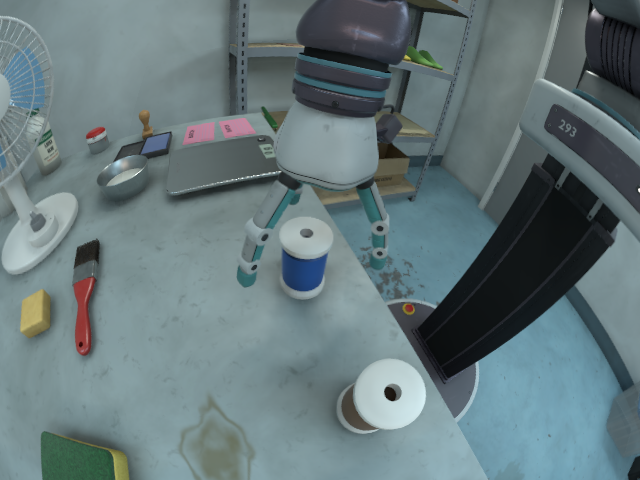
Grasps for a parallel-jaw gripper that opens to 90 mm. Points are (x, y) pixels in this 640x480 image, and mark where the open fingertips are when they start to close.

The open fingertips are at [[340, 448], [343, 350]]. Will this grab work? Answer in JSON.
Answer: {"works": false, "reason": "slips"}

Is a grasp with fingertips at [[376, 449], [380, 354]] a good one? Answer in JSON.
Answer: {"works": true}

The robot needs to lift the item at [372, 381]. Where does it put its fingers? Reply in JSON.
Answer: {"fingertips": [[356, 361], [399, 439]]}

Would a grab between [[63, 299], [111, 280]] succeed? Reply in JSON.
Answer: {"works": true}

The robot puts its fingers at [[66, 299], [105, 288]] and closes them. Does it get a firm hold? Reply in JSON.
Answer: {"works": true}

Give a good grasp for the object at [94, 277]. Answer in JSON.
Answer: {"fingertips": [[70, 289], [102, 279]]}

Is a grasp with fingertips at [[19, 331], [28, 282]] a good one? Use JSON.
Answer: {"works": false, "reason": "misses"}

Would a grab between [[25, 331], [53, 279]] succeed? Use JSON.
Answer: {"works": false, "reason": "slips"}

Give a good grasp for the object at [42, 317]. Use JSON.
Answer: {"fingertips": [[23, 337], [54, 323]]}

